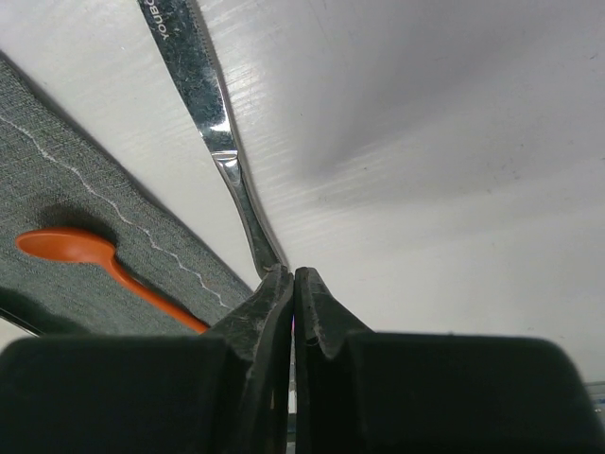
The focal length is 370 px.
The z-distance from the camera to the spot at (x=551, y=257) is 0.199 metres.
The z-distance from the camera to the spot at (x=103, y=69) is 0.126 metres.
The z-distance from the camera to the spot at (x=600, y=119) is 0.135 metres.
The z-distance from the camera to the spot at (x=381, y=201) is 0.171 metres.
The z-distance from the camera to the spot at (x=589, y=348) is 0.285 metres.
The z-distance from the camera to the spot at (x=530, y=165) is 0.152 metres.
